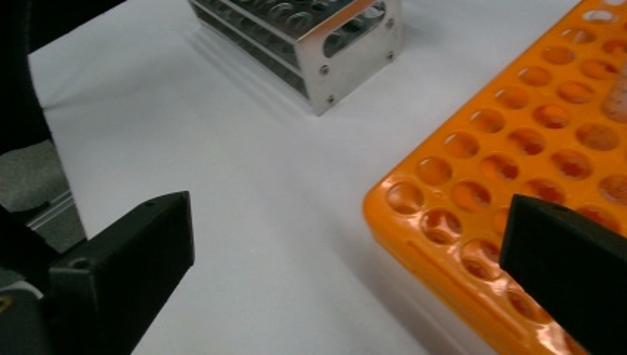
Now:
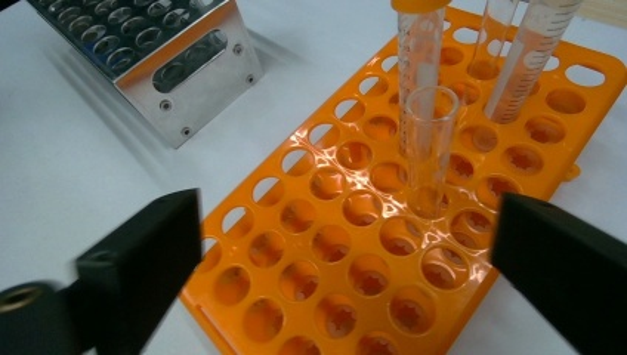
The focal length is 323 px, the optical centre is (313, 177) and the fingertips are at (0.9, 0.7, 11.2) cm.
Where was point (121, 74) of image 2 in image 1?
[304, 34]
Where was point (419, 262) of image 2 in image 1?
out of view
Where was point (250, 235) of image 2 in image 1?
[453, 181]
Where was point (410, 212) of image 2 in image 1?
out of view
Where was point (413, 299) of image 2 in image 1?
out of view
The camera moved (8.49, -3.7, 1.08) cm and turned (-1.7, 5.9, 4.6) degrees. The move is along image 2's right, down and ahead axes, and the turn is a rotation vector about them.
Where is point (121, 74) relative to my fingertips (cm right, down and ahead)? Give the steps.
Same point in image 1: (304, 34)
Lens distortion: small
Corrected for the turn = (304, 34) rotated by (1.7, -5.9, -4.6) degrees = (258, 23)
Shift in x = 258 - 121 = 137 px
Pixels from centre = 258 - 313 = -55 px
Depth = (focal length * move right - pixels from centre * move ahead) / shift = (323 * 8.49 - (-55) * 1.08) / 137 = (2742.27 - (-59.4)) / 137 = 2801.67 / 137 = 20.5 cm
Right of the camera = (x - centre x) * depth / focal length = (121 - 313) * 20.5 / 323 = -12.2 cm
Down from the camera = (y - centre y) * depth / focal length = (74 - 177) * 20.5 / 323 = -6.5 cm
From the fingertips = (right, down, depth) - fingertips = (-12.2, -6.5, 20.5) - (0.9, 0.7, 11.2) = (-13.1, -7.2, 9.3) cm
If I closed now, would that point be between the fingertips? no
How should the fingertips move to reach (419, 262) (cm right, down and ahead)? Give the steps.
Same point in image 1: out of view, so can't triangulate
Depth by eye: about 14.0 cm
Right of the camera = (x - centre x) * depth / focal length = (419 - 313) * 14.0 / 323 = 4.6 cm
Down from the camera = (y - centre y) * depth / focal length = (262 - 177) * 14.0 / 323 = 3.7 cm
From the fingertips = (right, down, depth) - fingertips = (4.6, 3.7, 14.0) - (0.9, 0.7, 11.2) = (3.7, 3.0, 2.8) cm
If I closed now, would that point be between the fingertips? no
